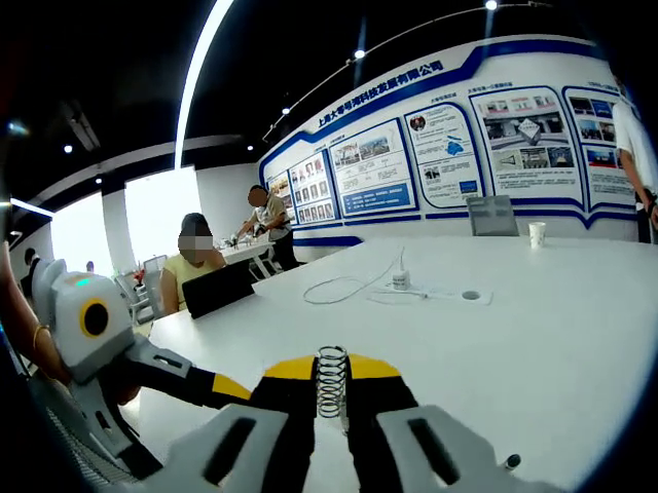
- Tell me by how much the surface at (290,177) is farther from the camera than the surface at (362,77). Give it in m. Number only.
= 1.73
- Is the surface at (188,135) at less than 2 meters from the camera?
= No.
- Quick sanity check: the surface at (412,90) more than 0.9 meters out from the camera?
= Yes.
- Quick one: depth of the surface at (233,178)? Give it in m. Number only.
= 4.30
